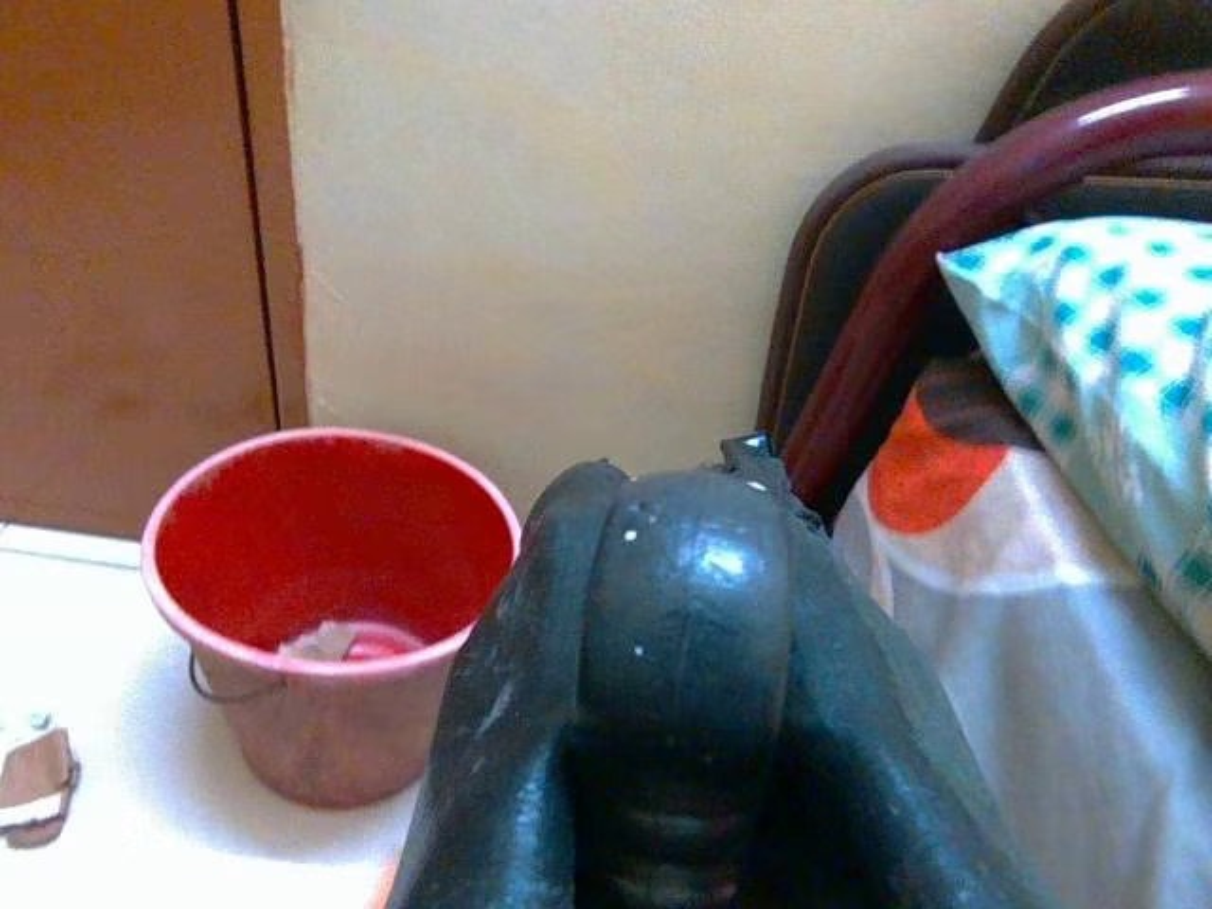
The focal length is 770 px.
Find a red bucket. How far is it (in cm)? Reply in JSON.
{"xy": [334, 588], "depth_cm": 79.7}
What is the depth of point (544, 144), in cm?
58.5
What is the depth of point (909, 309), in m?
0.521
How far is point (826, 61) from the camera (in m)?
0.542
